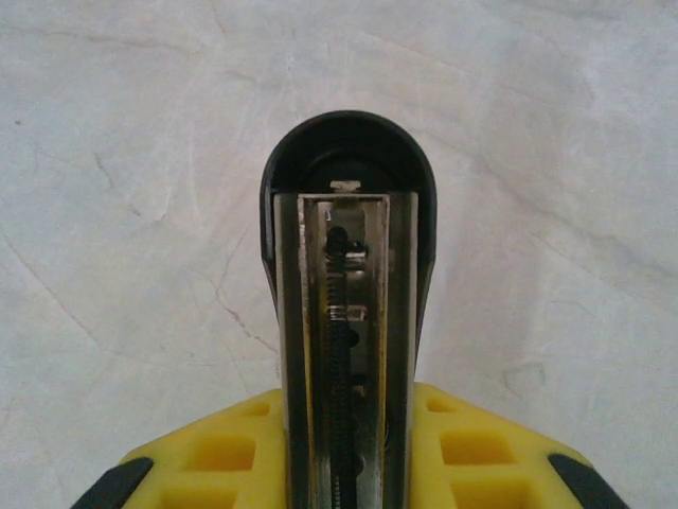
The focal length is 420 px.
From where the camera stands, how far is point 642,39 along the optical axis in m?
0.202

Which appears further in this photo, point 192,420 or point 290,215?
point 192,420

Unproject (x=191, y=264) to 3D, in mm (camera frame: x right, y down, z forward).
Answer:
(-60, 4, 175)

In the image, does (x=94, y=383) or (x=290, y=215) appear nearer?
(x=290, y=215)

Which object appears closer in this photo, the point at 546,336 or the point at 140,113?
the point at 546,336

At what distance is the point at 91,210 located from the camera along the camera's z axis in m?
0.192

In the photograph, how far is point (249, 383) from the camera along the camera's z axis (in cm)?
15.3

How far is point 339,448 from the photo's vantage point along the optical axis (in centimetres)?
6.6

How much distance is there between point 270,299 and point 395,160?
108 millimetres

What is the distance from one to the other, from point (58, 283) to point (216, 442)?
0.482ft

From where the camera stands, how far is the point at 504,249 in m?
0.164

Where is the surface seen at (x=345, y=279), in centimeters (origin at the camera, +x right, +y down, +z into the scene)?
(0.2, 0.4, 6.5)

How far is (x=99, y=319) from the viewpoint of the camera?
0.554ft

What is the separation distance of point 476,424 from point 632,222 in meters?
0.138

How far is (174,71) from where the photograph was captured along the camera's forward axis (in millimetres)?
225

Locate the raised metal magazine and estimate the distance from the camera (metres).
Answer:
(344,318), 0.065 metres

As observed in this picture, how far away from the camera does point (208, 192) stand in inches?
7.47

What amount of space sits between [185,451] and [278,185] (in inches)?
1.84
